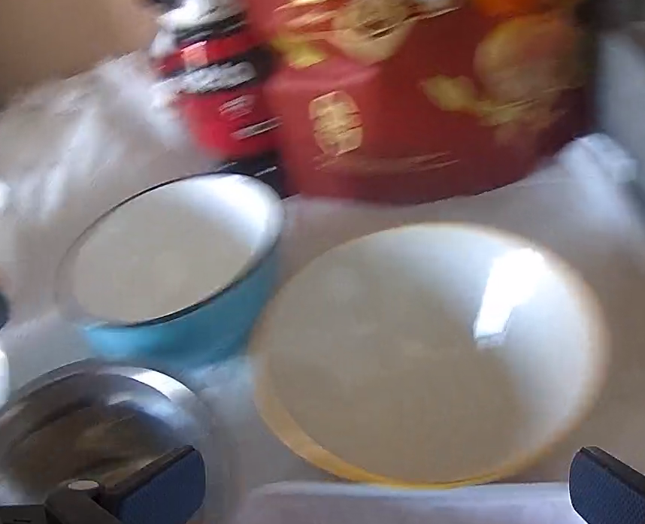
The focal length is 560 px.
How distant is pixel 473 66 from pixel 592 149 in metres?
0.12

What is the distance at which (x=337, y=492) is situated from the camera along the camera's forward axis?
0.25 metres

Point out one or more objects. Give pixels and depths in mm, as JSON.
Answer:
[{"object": "cream plate", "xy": [432, 352], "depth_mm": 302}, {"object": "steel bowl", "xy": [94, 420], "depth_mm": 277}]

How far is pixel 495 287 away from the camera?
28.0cm

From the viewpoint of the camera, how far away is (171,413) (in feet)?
0.85

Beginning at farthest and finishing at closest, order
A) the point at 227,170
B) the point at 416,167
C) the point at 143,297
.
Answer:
1. the point at 227,170
2. the point at 416,167
3. the point at 143,297

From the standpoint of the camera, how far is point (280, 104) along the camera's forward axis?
0.40m

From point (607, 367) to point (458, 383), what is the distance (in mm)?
85

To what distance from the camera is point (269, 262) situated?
12.12 inches

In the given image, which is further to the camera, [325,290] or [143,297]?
[143,297]

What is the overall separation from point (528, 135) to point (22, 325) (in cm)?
42.2

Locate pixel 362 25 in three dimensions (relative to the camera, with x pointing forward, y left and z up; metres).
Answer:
(0.330, -0.022, 0.148)

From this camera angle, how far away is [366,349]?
0.970ft

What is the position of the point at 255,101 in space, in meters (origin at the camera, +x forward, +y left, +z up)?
(0.401, 0.050, 0.118)

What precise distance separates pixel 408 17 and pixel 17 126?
0.41 meters

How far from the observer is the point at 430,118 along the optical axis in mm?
374

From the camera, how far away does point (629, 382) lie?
259mm

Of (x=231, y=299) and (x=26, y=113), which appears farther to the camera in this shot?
(x=26, y=113)
